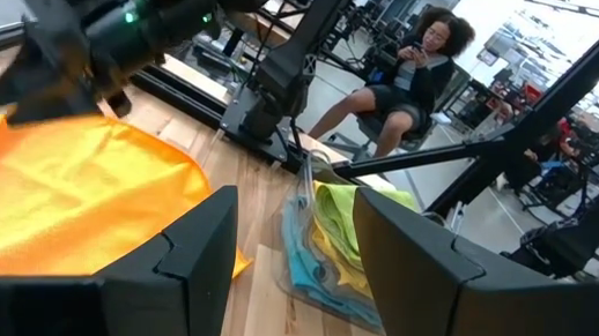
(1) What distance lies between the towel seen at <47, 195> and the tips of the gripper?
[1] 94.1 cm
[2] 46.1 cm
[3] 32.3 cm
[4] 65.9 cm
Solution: 3
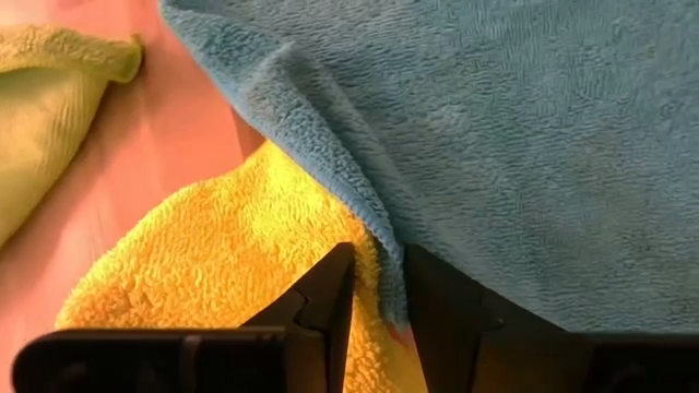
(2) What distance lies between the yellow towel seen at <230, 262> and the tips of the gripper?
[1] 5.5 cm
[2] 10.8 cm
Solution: 1
